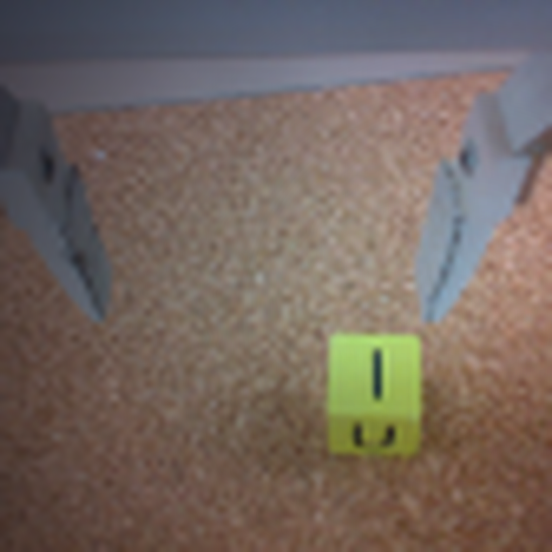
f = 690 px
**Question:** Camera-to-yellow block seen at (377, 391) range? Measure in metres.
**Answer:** 0.248 metres

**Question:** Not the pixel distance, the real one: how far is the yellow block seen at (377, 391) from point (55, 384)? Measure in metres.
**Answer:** 0.140 metres

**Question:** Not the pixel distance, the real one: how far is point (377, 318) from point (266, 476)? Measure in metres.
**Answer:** 0.086 metres

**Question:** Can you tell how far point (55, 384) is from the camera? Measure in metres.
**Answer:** 0.298 metres

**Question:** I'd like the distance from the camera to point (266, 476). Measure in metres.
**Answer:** 0.267 metres

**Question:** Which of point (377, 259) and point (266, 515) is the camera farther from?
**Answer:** Point (377, 259)

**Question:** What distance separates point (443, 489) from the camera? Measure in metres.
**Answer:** 0.260 metres

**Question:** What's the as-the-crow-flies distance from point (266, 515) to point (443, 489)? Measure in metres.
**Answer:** 0.067 metres

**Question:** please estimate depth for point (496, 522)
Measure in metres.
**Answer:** 0.252 metres

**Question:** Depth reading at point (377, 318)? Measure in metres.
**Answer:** 0.308 metres

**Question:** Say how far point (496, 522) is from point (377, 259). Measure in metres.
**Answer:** 0.127 metres

